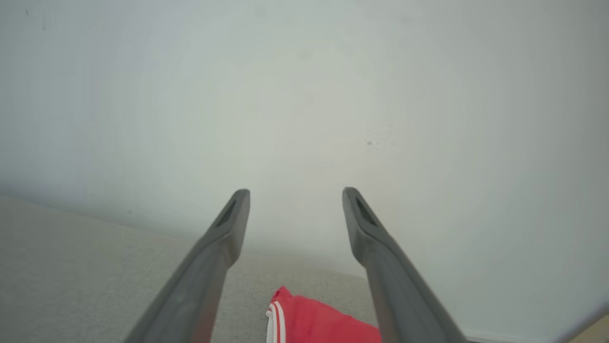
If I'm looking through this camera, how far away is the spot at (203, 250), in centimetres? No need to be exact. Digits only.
8

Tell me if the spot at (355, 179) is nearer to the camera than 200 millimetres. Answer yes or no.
no

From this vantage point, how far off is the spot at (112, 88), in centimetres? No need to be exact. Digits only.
37

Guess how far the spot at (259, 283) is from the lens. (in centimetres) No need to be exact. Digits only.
34

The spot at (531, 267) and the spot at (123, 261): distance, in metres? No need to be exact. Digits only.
0.79

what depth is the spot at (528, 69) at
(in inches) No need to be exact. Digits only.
14

